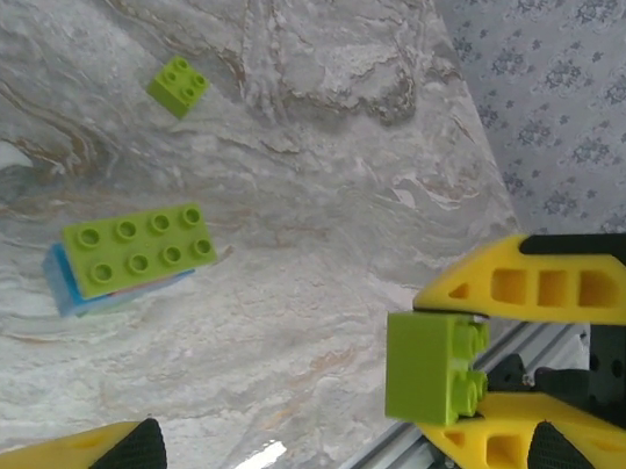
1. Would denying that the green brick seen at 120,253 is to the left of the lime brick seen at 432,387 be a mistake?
Yes
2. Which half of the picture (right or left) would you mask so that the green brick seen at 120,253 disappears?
Left
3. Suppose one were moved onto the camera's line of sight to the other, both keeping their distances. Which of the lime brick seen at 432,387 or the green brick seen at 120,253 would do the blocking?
The lime brick
